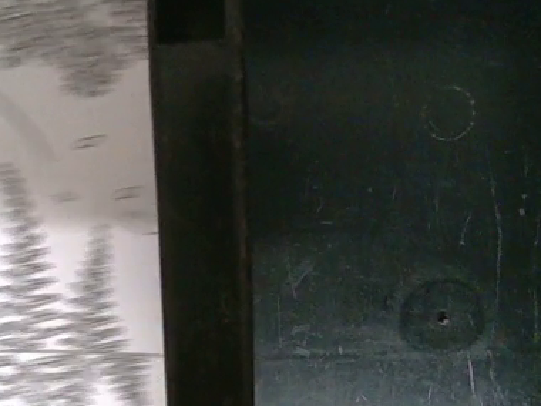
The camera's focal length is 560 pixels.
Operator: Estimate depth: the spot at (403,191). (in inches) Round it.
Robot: 5 in
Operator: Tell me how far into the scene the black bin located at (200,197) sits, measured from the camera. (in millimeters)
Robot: 61 mm
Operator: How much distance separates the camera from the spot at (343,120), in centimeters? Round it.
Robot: 13 cm
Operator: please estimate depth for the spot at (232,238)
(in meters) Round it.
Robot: 0.06 m
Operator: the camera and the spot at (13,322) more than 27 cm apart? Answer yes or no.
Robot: No
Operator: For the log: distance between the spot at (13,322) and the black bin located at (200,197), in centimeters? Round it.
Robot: 10 cm
